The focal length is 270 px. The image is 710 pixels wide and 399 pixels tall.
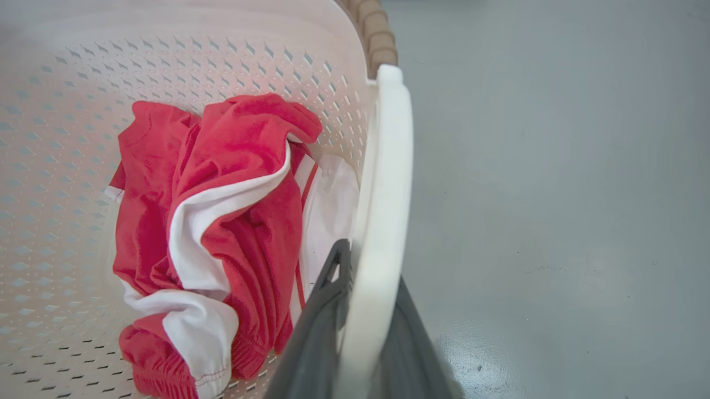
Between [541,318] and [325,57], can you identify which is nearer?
[325,57]

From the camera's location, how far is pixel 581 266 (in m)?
0.207

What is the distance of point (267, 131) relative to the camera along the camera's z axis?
0.443 feet

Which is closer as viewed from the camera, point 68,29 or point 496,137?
point 68,29

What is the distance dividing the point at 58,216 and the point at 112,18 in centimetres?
14.3

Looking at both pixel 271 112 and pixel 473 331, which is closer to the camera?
pixel 271 112

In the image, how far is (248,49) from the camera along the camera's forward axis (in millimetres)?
155

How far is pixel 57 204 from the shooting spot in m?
0.192

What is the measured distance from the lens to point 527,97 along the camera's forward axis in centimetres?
24.0

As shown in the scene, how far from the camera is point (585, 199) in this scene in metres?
0.216

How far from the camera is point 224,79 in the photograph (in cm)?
17.5

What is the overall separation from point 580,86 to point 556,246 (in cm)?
14.7

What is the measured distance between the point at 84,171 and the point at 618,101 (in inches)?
17.32

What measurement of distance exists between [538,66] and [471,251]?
18.2 centimetres

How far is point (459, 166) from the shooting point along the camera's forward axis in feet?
0.790

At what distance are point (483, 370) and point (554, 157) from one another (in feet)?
0.597

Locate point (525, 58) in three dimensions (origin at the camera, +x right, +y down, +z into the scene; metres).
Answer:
(0.157, -0.150, 0.246)

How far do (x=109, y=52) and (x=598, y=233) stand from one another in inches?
14.46

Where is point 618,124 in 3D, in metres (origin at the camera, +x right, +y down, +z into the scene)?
(0.225, -0.082, 0.224)

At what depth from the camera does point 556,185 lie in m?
0.222

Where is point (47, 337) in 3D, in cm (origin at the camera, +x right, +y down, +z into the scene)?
(-19.7, 7.5, 16.6)
